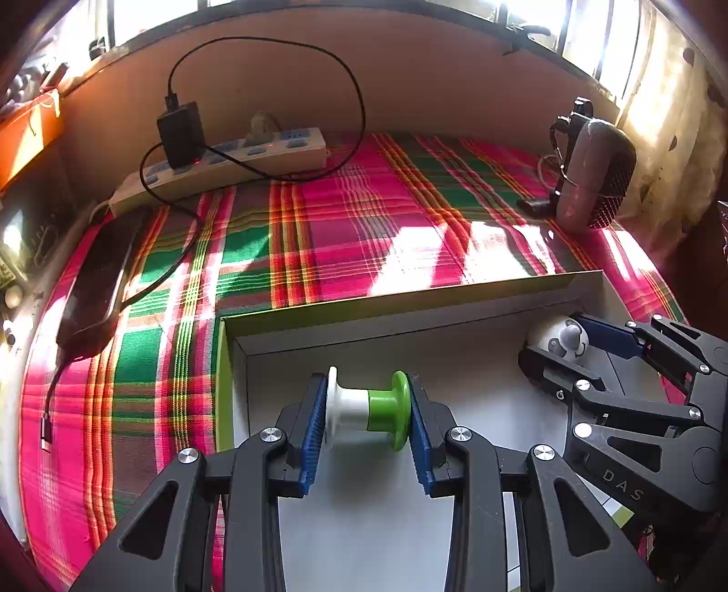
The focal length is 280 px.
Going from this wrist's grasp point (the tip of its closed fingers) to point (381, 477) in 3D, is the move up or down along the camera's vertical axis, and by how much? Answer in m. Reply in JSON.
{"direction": "down", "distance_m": 0.038}

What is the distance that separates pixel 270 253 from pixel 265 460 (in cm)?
14.4

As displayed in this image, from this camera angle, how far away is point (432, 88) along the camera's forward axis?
0.299 meters

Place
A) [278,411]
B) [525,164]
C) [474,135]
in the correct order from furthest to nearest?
[474,135], [525,164], [278,411]

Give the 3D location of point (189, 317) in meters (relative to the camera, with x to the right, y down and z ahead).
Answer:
(-0.107, 0.005, 0.148)

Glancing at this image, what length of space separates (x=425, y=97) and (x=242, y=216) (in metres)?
0.314

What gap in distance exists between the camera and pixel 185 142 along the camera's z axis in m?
0.207

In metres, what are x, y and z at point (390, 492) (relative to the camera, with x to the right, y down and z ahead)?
(0.011, 0.080, 0.103)

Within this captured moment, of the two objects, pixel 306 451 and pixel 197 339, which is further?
pixel 197 339

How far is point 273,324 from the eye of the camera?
11.8 centimetres

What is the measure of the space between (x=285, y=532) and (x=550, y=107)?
635mm

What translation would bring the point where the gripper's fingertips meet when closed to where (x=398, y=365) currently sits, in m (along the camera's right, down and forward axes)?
(0.017, -0.007, 0.008)

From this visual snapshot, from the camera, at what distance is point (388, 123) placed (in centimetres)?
34.0

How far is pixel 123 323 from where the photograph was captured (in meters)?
0.140

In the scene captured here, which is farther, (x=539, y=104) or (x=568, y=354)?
(x=539, y=104)

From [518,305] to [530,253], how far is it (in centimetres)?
8.2

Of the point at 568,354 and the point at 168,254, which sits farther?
the point at 168,254

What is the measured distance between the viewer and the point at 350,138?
320 mm

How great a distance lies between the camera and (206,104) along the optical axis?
0.245m

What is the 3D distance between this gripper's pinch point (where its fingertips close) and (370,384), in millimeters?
4

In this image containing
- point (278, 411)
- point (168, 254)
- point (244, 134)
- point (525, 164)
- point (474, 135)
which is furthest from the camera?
point (474, 135)

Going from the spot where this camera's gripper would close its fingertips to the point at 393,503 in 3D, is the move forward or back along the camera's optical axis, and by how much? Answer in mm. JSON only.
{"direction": "back", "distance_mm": 31}

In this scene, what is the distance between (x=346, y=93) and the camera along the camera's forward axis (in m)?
0.291

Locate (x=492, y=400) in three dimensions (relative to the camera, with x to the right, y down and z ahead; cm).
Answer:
(6.7, 4.7, 12.9)

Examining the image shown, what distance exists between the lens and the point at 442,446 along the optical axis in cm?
7.2

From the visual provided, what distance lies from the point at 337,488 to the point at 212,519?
0.060m

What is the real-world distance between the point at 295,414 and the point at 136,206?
287 mm
